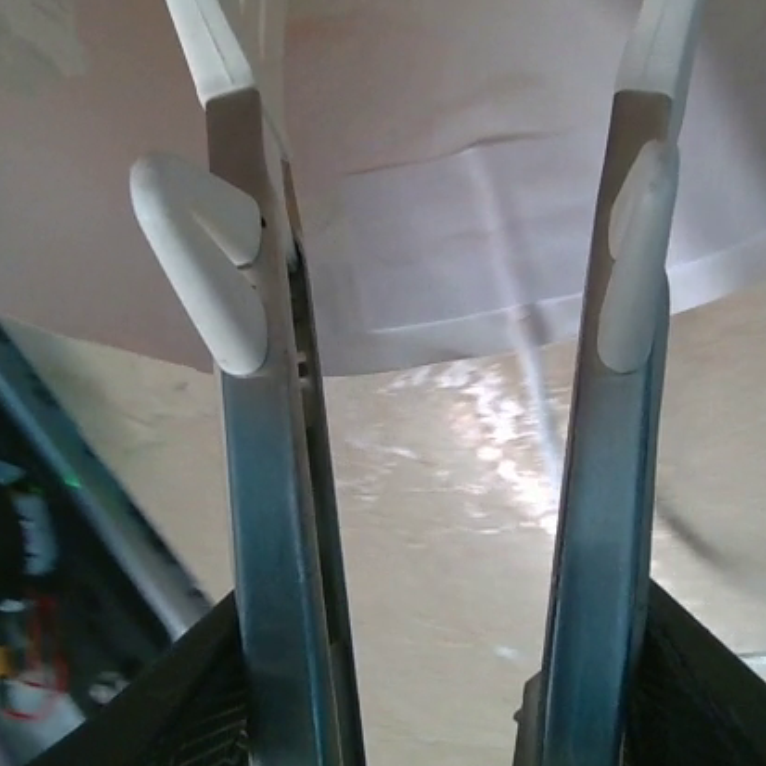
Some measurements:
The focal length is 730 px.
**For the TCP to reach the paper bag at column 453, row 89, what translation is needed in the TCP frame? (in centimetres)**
Right: 0.2 cm, then up: 4.5 cm, then forward: 15.8 cm.

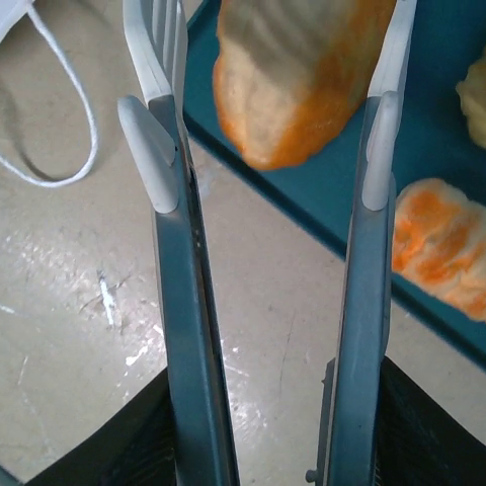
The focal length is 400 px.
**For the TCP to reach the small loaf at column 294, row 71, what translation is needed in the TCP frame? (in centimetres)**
Right: 0.6 cm, then up: 5.6 cm, then forward: 15.0 cm.

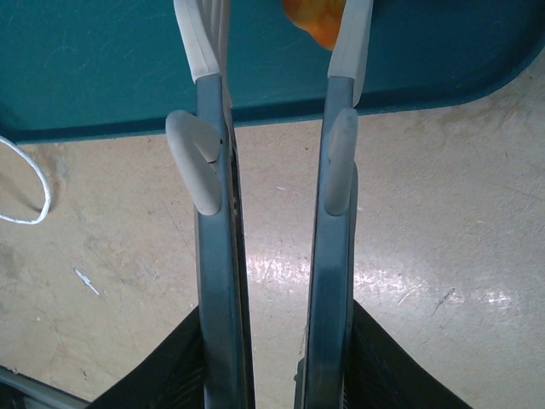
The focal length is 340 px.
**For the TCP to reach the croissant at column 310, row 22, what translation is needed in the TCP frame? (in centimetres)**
Right: 1.3 cm, then up: 7.5 cm, then forward: 8.6 cm.

